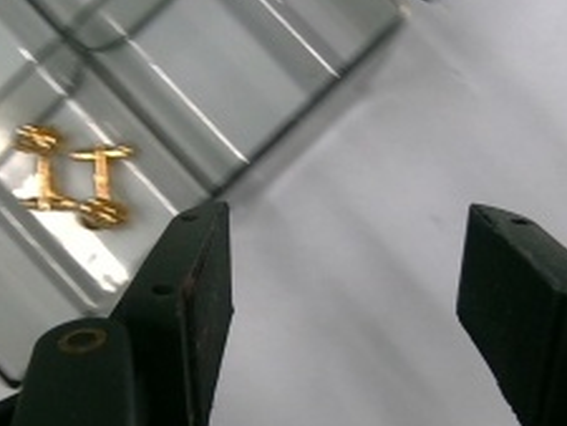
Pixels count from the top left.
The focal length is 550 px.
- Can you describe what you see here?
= I see the two dark jaws of my gripper over a pale surface, with a clear, dark-edged compartmented container at the upper left holding a pair of gold, cufflink-like objects.
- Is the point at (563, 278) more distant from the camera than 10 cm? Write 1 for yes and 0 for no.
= 0
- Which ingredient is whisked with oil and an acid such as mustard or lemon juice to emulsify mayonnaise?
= Egg yolk
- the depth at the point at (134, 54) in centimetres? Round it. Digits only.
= 17
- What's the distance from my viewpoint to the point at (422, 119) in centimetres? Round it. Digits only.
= 16
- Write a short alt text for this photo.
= Two shiny gold items in a clear divided container, seen past a gripper's open jaws.
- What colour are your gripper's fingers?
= Black
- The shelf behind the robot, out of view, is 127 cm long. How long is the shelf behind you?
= The shelf behind me is 127 cm long.
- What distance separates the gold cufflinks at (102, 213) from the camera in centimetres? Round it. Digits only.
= 17
